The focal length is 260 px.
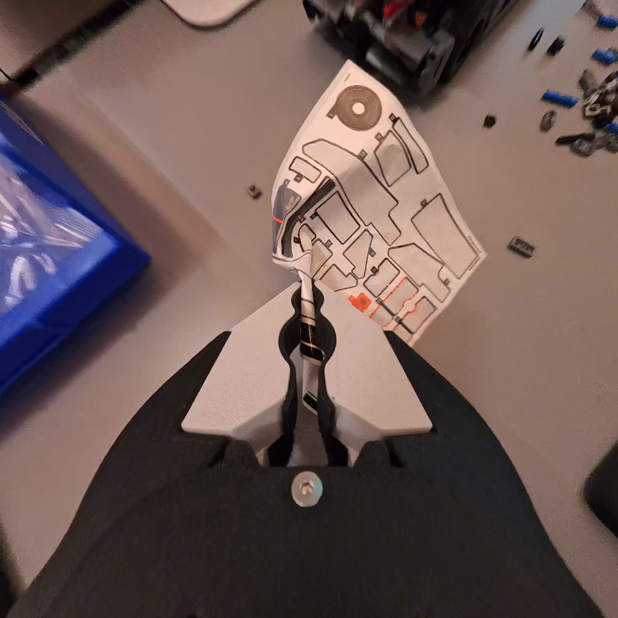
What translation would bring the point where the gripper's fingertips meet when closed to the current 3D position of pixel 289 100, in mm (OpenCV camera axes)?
(-16, -154, 59)

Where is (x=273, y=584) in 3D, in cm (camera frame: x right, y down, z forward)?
(-0.5, 4.1, 3.9)

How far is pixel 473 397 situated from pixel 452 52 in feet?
0.779

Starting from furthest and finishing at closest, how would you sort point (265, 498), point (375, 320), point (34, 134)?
1. point (34, 134)
2. point (375, 320)
3. point (265, 498)

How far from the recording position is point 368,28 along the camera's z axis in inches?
7.33

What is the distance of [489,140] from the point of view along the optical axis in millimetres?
199

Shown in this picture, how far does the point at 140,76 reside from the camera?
219 millimetres

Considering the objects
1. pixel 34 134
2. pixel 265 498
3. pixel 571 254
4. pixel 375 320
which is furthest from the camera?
pixel 34 134

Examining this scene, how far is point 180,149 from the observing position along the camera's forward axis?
206mm

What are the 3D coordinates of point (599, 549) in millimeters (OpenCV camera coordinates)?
(170, 140, 151)

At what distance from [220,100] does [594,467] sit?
14.53 inches

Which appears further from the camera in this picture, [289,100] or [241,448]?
[289,100]

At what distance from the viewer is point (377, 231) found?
14.4 centimetres

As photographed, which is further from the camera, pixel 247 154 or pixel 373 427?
pixel 247 154

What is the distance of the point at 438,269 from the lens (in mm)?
154

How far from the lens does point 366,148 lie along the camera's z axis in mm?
126

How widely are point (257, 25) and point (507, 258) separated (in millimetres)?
281

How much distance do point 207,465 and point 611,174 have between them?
0.310 meters

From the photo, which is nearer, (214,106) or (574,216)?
(574,216)

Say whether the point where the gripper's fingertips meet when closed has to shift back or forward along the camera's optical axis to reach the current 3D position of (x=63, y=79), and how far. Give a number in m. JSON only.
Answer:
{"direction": "forward", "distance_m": 0.069}

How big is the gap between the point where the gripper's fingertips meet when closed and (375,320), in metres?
0.045

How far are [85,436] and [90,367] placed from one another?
1.76 inches

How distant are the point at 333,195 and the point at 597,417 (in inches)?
8.42

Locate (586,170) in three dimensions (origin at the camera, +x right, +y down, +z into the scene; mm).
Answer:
(206, -103, 192)

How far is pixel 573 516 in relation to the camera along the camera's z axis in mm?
155

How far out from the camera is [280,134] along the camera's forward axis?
0.206 m

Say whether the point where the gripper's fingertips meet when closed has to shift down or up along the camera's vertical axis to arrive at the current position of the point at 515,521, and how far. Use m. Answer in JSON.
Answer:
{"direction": "down", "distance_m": 0.055}
